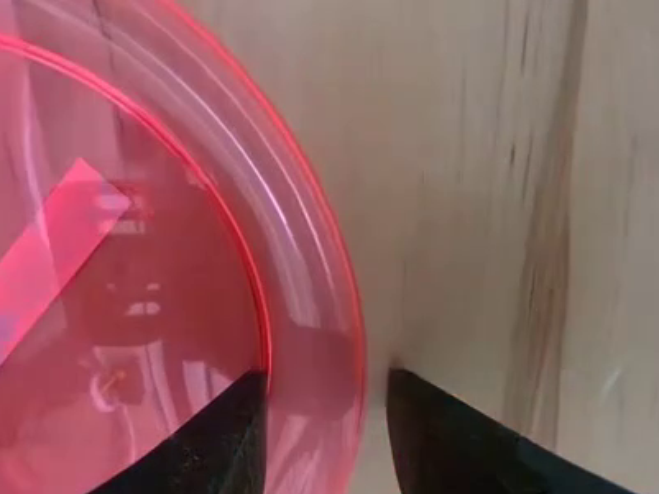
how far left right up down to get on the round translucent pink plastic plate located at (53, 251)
left by 5.3 cm, up by 3.0 cm
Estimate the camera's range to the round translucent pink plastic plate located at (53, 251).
9.8 cm
